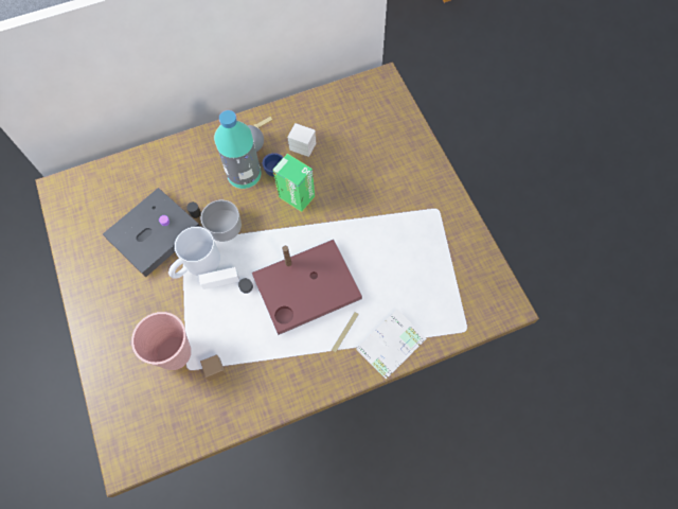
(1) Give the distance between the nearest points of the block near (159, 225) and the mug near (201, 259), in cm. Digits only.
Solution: 1.6
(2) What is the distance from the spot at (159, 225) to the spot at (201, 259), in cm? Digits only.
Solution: 14.5
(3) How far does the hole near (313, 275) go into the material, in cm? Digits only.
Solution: 0.8
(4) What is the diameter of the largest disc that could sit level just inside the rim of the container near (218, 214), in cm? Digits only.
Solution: 7.0
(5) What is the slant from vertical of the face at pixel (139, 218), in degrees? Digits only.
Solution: 90
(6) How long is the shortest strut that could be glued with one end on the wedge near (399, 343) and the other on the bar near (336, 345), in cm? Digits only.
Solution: 2.9
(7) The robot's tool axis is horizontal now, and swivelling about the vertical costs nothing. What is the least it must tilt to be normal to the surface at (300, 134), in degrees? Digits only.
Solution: 89
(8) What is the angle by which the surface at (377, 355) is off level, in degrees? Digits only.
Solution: 9
